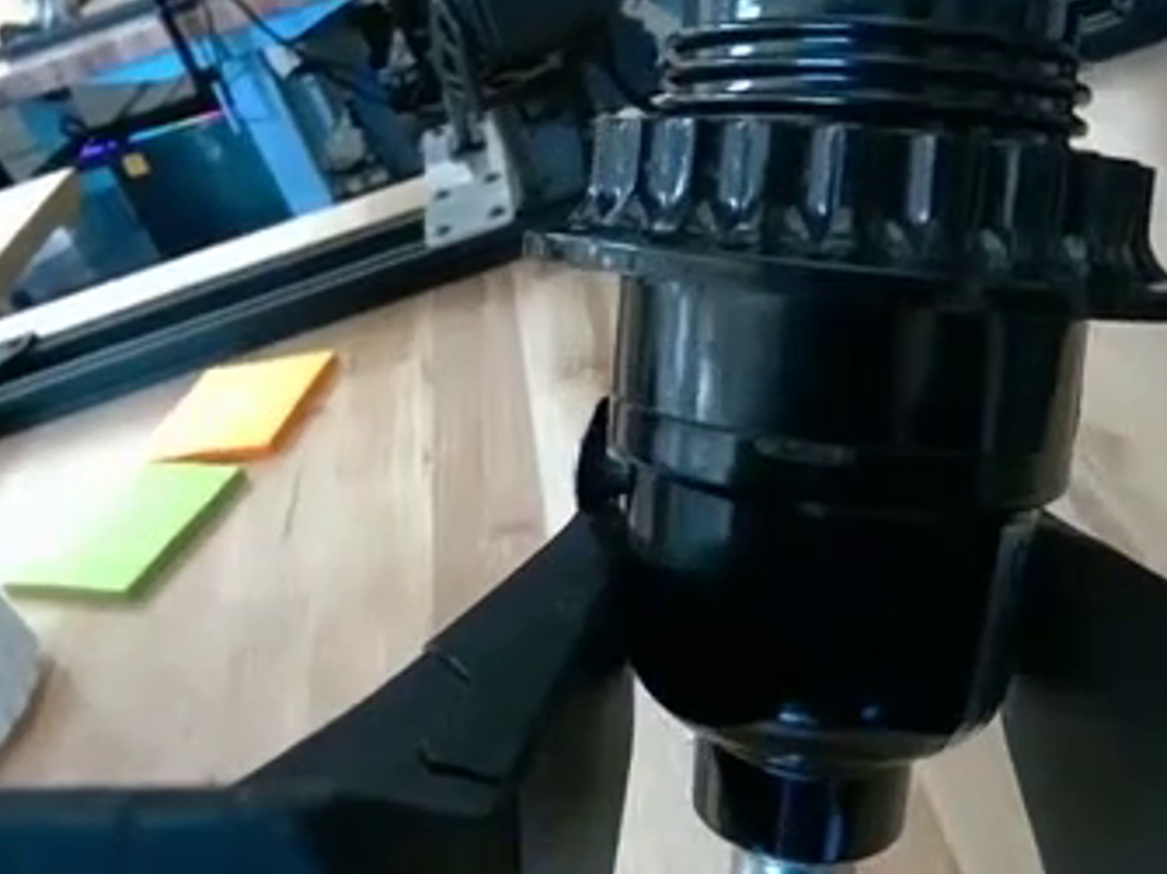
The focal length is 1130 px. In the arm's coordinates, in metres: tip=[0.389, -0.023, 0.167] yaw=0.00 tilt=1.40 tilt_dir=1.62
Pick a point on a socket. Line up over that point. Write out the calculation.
Socket: at (823, 426)
Where the gripper would land: (832, 561)
Offset right in the picture ≈ 0.005 m
Offset up in the picture ≈ -0.017 m (measured in the arm's xy plane; from this camera angle, the point appears above the landing spot)
Picture right, in the arm's axes = (cos(yaw), sin(yaw)) = (cos(0.00), sin(0.00)) = (1.000, 0.000)
Picture up, in the arm's axes = (-sin(yaw), cos(yaw)) = (0.000, 1.000)
Move = offset right · picture right + offset up · picture up = 0.005 · (1.000, 0.000) + (-0.017) · (0.000, 1.000) = (0.005, -0.017) m
Target = tip + move = (0.389, -0.023) + (0.005, -0.017) = (0.394, -0.040) m
Length of the move = √(0.005² + (-0.017)²) = 0.018 m
Already lined up (within 0.02 m)? 0.018 < 0.02, so yes
